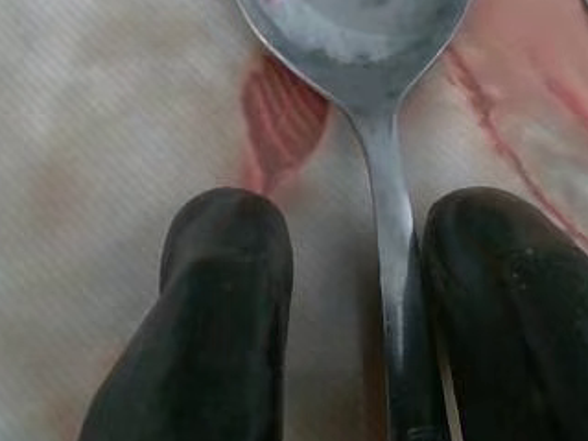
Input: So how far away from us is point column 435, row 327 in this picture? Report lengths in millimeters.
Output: 90
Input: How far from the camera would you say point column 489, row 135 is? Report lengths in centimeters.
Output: 12.1
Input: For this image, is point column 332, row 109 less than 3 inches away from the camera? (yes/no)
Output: no
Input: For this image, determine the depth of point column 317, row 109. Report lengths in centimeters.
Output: 11.7
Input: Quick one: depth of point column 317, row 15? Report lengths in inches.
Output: 4.5
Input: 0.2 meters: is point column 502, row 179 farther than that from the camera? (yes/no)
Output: no
